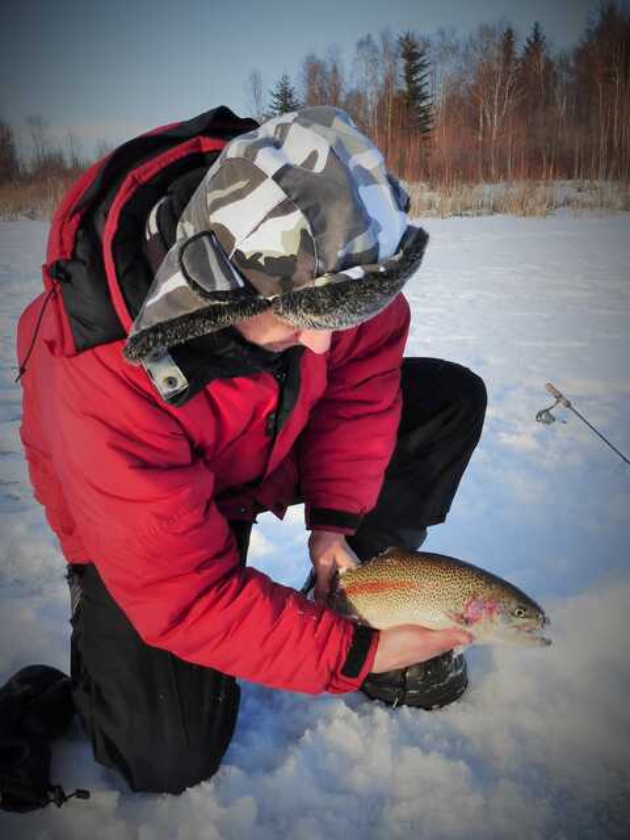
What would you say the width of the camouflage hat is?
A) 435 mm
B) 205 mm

B) 205 mm

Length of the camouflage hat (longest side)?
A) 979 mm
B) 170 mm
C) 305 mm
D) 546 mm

C) 305 mm

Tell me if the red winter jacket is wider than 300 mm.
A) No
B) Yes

B) Yes

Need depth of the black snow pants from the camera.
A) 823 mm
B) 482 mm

A) 823 mm

